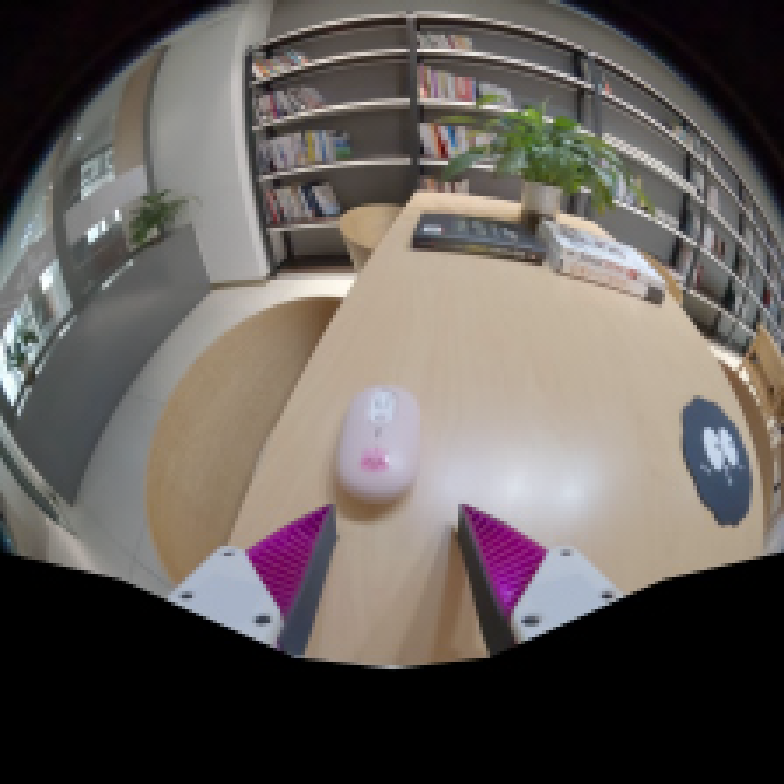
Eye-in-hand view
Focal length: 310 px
Input: What's the actual width across the mouse at (379, 435)? Answer in inches. Roughly is fine. Tell me briefly.
Output: 2 inches or so.
